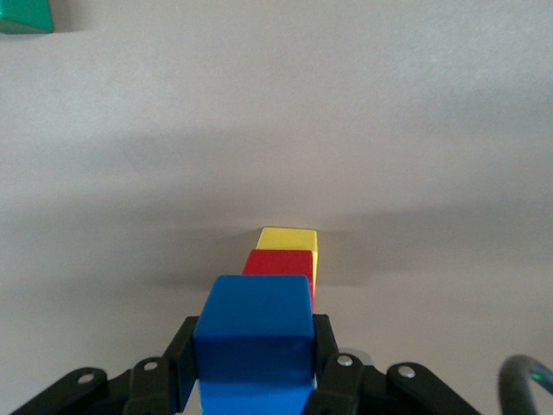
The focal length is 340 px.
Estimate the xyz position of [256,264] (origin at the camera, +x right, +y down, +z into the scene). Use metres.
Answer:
(-0.016, 0.040, 0.240)

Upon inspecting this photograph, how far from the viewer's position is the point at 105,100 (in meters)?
0.29

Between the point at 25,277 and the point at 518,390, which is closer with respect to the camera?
the point at 518,390

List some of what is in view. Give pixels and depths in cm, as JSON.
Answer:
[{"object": "blue block", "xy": [253, 328], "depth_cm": 13.5}, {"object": "red block", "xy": [278, 263], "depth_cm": 24.1}, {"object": "yellow block", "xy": [289, 239], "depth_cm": 28.7}]

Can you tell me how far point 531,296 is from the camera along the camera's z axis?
30.8 centimetres

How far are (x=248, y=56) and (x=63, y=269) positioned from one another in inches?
11.15

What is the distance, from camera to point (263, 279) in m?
0.17

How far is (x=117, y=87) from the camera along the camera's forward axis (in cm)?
28.3

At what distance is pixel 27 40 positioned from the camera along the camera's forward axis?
27.7 centimetres

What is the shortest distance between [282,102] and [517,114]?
18.6 cm

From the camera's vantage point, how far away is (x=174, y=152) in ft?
0.97

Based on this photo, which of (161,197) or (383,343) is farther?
(383,343)

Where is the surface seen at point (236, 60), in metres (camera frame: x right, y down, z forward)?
(-0.034, -0.119, 0.268)

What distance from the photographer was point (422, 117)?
0.27 meters

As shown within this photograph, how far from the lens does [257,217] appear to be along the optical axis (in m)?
0.31

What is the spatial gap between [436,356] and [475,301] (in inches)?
2.83

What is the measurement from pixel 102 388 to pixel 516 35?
32.9cm
